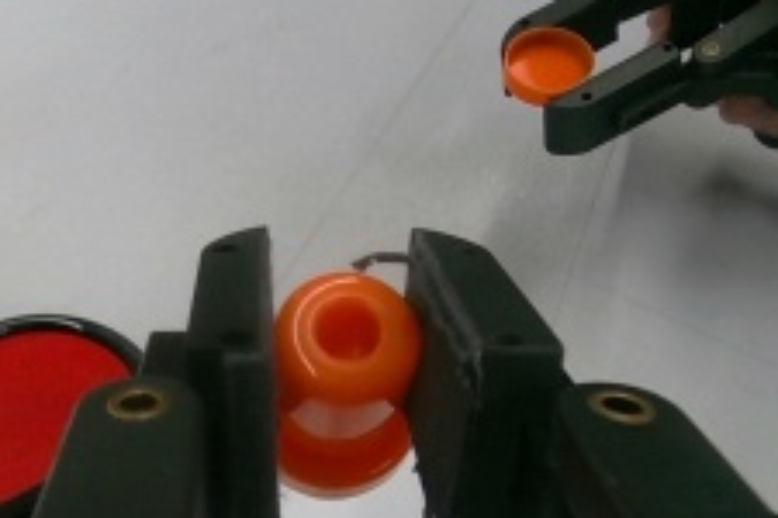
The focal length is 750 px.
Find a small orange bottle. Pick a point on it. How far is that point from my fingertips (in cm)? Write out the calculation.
Where the fingertips would meet: at (320, 333), depth: about 10.8 cm
Small orange bottle: at (344, 319), depth: about 10.1 cm
Ahead = object depth - fingertip depth = 10.1 - 10.8 = -0.7 cm
Right of the fingertips: about 0.3 cm
Down from the fingertips: about -0.2 cm
Distance = sqrt(ahead^2 + right^2 + down^2) = sqrt((-0.7)^2 + 0.3^2 + (-0.2)^2) = 0.8 cm
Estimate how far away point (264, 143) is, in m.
0.301
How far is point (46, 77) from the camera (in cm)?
30.4
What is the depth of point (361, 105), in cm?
32.6
